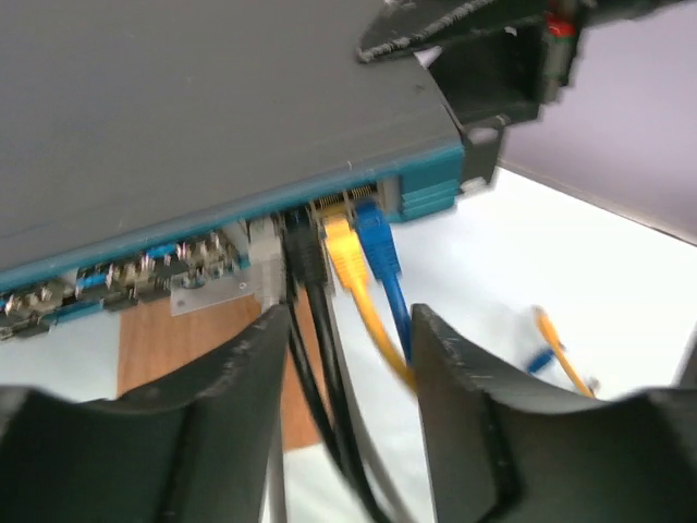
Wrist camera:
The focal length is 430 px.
Q1. Is point (502,43) more remote from the camera than point (435,340)? Reply YES or NO.
A1. YES.

Q2. distance camera point (425,140)
A2. About 16.3 centimetres.

Q3. Checking: how far is point (260,178) from point (435,340)?
A3. About 9.4 centimetres.

Q4. Compared to point (658,437), how much farther from the lens is point (322,84)?
A4. About 15.0 centimetres.

Q5. Find the depth of point (260,178).
A5. About 16.3 centimetres.

Q6. What depth would a depth sensor at the camera report for point (643,243)?
A6. About 45.7 centimetres.

